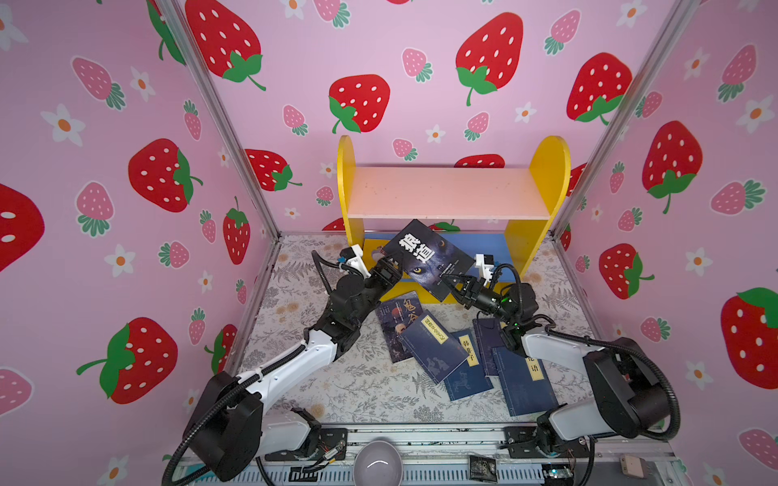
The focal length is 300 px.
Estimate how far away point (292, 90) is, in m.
0.86
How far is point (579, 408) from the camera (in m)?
0.56
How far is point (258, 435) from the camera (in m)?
0.44
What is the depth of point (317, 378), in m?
0.86
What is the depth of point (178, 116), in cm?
75.2
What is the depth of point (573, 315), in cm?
99.6
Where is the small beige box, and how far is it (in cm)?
(631, 466), 70.4 cm
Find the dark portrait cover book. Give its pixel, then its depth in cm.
(394, 315), 97.8 cm
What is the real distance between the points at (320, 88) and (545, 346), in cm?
89.3
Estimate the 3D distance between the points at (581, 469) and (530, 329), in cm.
38.1
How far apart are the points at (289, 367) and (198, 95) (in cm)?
81.5
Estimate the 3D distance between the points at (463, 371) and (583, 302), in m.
0.56
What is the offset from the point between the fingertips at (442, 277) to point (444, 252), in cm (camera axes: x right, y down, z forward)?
1.0, -6.5, 2.7
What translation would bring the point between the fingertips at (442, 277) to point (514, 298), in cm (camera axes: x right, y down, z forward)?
13.9, 4.0, -12.9
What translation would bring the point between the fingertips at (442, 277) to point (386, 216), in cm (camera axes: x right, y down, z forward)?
-14.4, -15.1, -5.9
